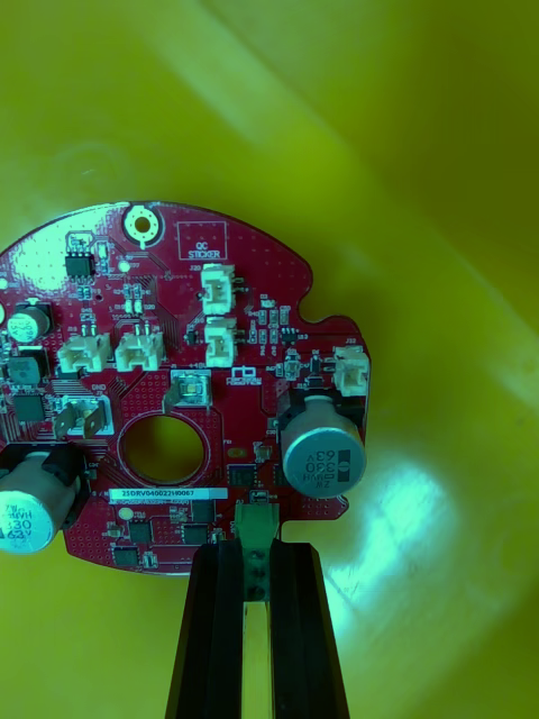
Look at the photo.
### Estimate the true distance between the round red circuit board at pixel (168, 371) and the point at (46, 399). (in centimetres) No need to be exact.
3

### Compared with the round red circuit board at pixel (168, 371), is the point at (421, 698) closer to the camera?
Nope.

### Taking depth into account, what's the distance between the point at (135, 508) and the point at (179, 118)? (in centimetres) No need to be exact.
9

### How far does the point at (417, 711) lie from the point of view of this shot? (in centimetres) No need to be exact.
13

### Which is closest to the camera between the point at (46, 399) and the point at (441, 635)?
point at (46, 399)

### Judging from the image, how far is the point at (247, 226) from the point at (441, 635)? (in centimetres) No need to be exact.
13

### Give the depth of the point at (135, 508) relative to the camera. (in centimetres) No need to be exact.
11

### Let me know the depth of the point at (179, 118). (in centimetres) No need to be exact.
10

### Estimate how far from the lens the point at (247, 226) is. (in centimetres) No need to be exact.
9

